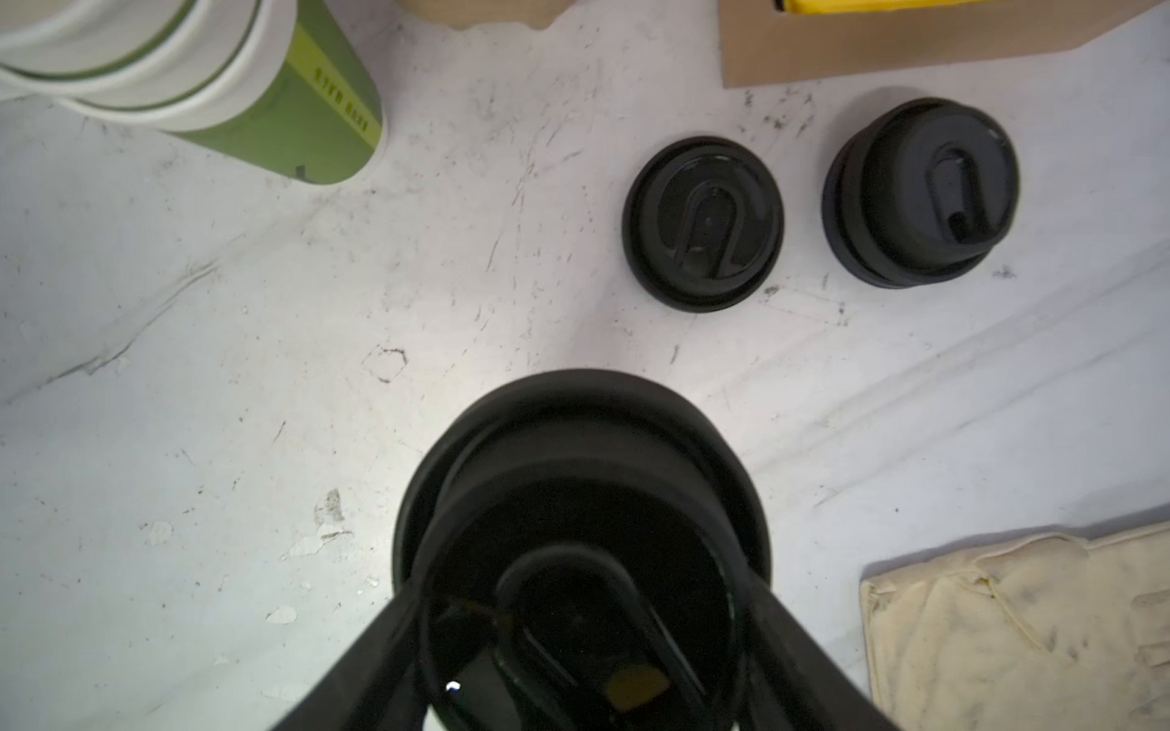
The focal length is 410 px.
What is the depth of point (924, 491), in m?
0.246
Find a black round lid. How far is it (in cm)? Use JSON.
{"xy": [704, 209], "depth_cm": 21.9}
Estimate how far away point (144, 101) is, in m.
0.116
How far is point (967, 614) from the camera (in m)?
0.242
